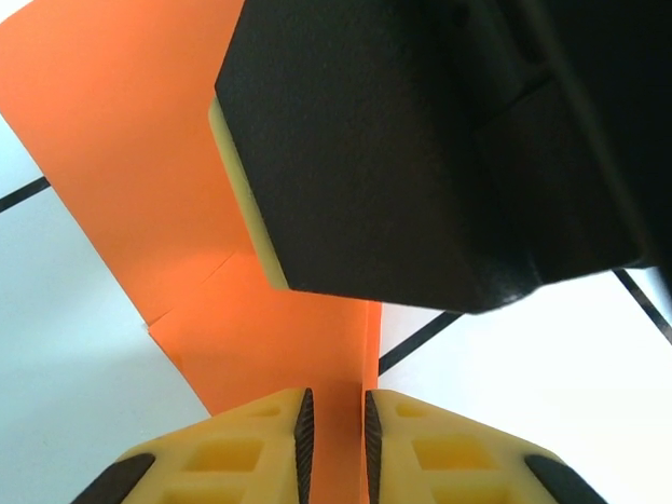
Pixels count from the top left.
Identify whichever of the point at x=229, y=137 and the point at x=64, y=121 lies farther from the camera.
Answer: point at x=64, y=121
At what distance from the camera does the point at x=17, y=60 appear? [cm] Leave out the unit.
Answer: 13.5
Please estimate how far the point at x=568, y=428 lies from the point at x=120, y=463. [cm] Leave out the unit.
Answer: 12.0
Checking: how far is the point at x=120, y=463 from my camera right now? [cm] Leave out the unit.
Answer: 6.2
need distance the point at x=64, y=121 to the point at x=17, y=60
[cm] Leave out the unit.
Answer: 2.7
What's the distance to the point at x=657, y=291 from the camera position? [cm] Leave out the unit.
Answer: 13.6
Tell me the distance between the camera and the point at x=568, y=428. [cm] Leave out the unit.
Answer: 12.4
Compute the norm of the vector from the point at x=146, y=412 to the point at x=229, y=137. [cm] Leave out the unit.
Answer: 8.4
